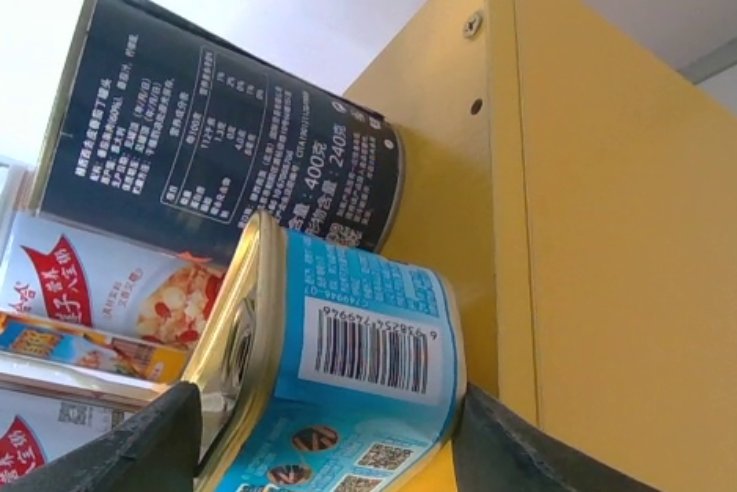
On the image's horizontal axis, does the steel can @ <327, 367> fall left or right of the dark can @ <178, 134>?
right
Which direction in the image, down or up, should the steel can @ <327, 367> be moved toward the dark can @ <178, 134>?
up
